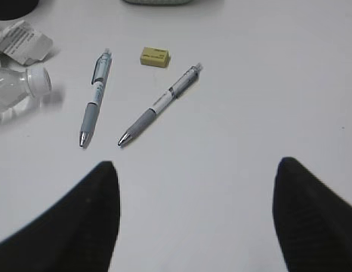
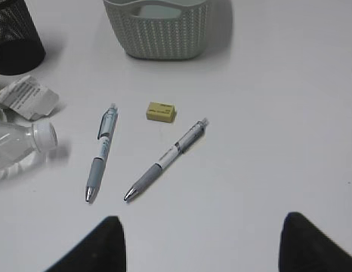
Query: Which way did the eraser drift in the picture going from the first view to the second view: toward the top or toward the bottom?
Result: toward the bottom
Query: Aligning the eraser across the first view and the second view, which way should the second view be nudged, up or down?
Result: up
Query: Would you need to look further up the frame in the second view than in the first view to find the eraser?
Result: no
